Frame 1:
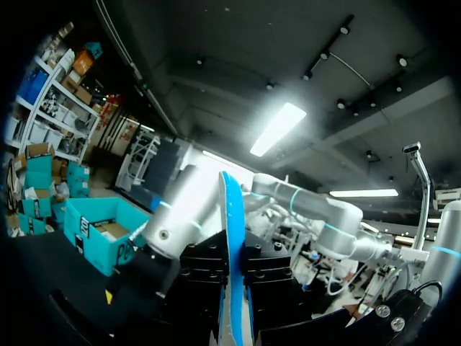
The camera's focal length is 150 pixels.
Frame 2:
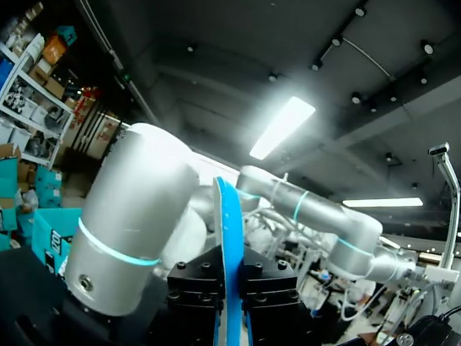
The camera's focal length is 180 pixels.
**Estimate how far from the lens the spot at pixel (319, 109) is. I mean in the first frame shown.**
203 centimetres.

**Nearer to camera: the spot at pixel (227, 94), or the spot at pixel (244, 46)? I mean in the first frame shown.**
The spot at pixel (244, 46).

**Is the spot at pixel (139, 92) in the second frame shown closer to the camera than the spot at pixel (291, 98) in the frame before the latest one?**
No.

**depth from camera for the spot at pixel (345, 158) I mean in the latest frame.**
289 centimetres.

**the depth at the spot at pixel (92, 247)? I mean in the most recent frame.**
11 centimetres.

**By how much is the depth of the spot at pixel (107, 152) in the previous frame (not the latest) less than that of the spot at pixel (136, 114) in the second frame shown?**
93 centimetres.

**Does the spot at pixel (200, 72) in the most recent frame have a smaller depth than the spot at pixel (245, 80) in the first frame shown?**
No.

